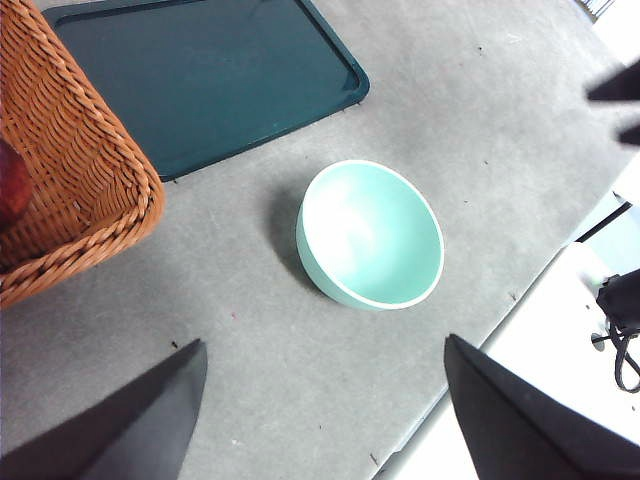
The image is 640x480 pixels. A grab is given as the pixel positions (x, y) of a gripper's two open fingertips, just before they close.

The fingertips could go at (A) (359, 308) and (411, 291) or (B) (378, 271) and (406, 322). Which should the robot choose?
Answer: B

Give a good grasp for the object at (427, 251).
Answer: [[374, 267], [399, 332]]

